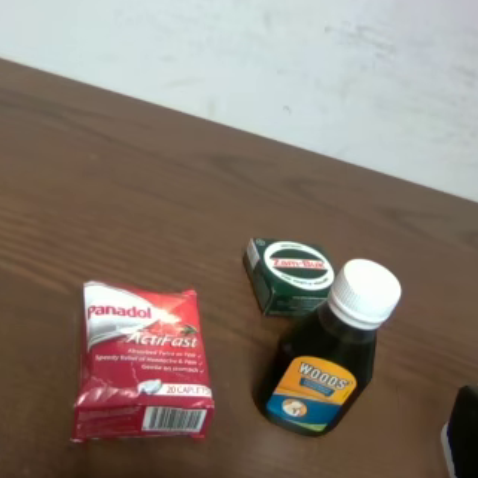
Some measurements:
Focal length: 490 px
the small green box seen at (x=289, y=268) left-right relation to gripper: Right
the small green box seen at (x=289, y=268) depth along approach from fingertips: 24.5 cm
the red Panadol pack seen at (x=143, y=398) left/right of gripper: Left
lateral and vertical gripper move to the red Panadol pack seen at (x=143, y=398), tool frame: Left by 3.2 cm; down by 10.2 cm
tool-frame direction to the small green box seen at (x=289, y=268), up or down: Down
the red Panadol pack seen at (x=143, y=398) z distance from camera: 23.8 cm
